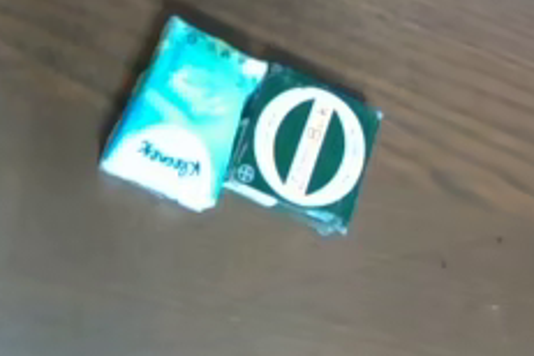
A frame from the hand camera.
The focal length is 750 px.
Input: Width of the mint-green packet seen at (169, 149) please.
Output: 49 mm
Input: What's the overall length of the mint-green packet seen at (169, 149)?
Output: 72 mm
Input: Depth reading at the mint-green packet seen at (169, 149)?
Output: 327 mm
